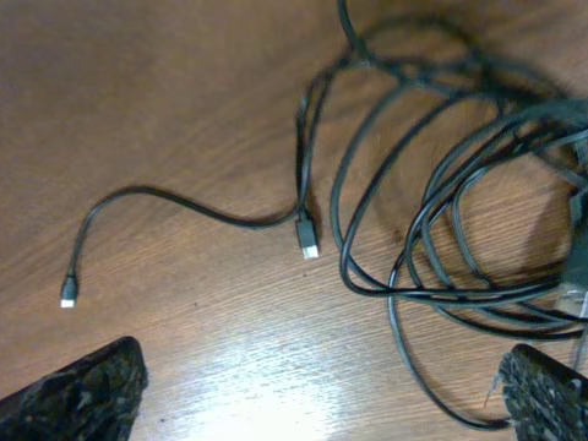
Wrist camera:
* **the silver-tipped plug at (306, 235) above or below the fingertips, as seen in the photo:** Above
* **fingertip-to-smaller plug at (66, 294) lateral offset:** Left 20 centimeters
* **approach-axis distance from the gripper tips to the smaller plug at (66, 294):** 17 centimeters
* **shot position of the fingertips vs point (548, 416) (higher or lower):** Higher
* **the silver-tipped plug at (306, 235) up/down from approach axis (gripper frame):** Down 3 centimeters
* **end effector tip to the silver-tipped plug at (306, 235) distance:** 13 centimeters
